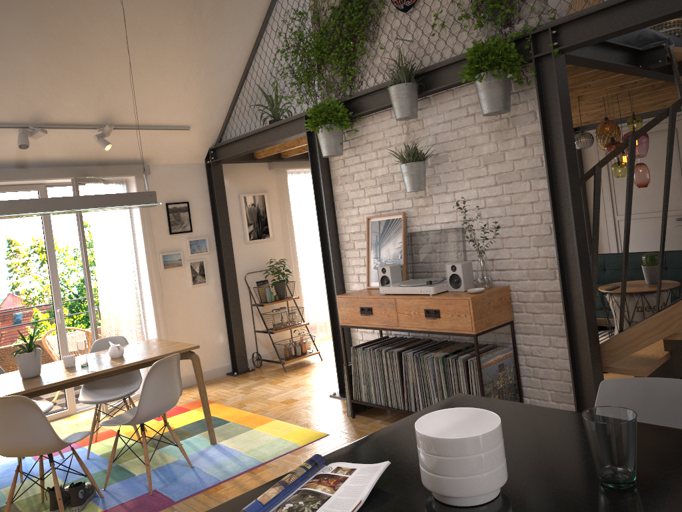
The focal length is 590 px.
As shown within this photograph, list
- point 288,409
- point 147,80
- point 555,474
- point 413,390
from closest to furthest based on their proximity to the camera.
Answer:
point 555,474
point 413,390
point 288,409
point 147,80

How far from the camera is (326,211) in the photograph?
5117 millimetres

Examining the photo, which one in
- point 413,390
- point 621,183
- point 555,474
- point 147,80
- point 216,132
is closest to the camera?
point 555,474

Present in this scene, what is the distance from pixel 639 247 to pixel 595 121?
1.78 metres

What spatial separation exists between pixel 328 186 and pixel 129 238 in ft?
7.23

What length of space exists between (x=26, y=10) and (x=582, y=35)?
3.87 m

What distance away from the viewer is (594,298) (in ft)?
12.2

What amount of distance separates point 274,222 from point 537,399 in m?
4.09

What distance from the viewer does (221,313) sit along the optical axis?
6600 mm

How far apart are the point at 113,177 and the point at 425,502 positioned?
5358 millimetres

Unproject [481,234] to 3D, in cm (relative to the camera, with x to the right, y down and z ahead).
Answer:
(97, 2, 406)

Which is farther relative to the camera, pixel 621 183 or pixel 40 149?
pixel 621 183

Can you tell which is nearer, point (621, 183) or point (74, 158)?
point (74, 158)

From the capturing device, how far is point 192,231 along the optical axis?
21.0 ft

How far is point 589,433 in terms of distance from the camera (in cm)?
120

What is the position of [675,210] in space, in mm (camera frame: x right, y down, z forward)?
(4242, -260, 7479)

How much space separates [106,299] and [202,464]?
230 cm

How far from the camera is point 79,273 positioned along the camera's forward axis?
168 feet

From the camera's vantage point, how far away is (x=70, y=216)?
50.9m

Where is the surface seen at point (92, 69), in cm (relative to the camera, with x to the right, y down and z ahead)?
(-211, -137, 501)

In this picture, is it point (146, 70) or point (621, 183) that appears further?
point (621, 183)

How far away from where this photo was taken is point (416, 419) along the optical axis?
5.67 feet

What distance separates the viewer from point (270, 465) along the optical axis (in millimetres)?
3857
